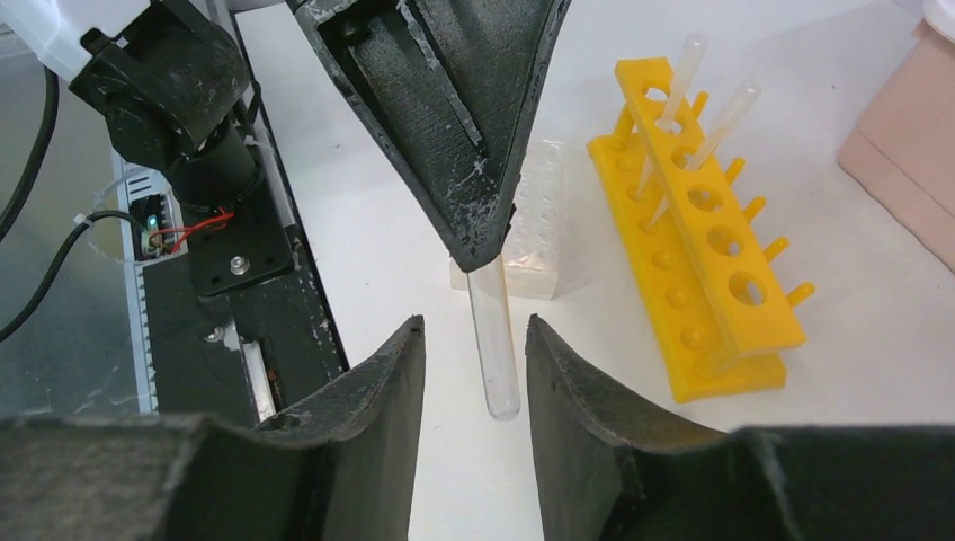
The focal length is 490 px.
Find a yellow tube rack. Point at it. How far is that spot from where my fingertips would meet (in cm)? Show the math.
Where the fingertips would meet: pixel (476, 326), depth ≈ 14.9 cm
Yellow tube rack: pixel (717, 303), depth ≈ 26.6 cm
Forward = object depth - fingertip depth = 26.6 - 14.9 = 11.7 cm
Right of the fingertips ≈ 13.2 cm
Down from the fingertips ≈ 0.1 cm
Straight-line distance = √(forward² + right² + down²) = √(11.7² + 13.2² + 0.1²) = 17.6 cm
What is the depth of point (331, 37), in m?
0.116
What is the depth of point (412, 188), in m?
0.137
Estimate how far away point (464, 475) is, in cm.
30.2
